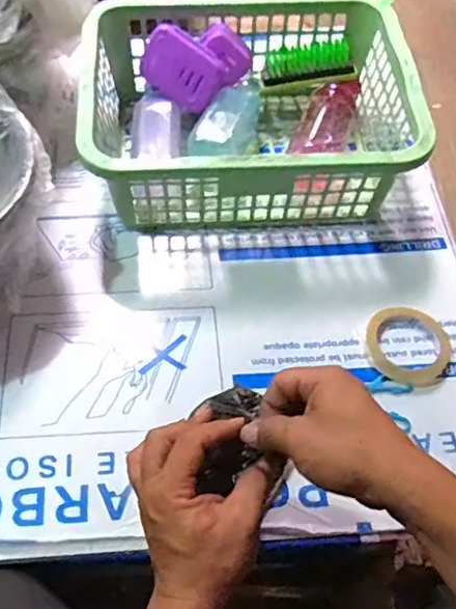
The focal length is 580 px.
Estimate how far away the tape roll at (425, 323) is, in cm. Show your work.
Opposite edges: (366, 347), (452, 347)
True span ≈ 10.2 cm
Apparent span = 452 − 366 = 86 px
Distance from the camera = focal length × true span / apparent span = 580 × 10.2 / 86 = 68.8 cm
